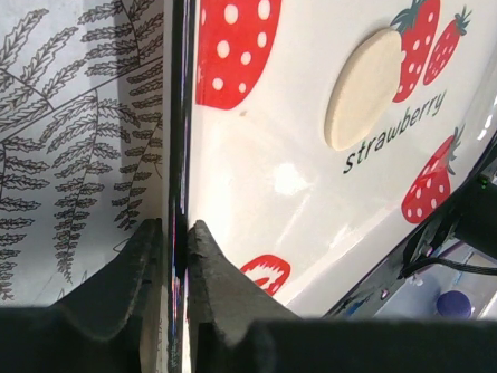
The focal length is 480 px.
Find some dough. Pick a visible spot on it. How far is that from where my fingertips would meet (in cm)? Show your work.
Where the fingertips would meet: at (171, 229), depth ≈ 14.9 cm
Dough: at (365, 86), depth ≈ 19.8 cm
Ahead = object depth - fingertip depth = 19.8 - 14.9 = 4.9 cm
Right of the fingertips ≈ 7.9 cm
Down from the fingertips ≈ -5.3 cm
Total distance = √(ahead² + right² + down²) = √(4.9² + 7.9² + (-5.3)²) = 10.7 cm
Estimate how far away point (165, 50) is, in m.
0.12
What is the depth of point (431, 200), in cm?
36.3
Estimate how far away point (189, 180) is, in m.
0.15
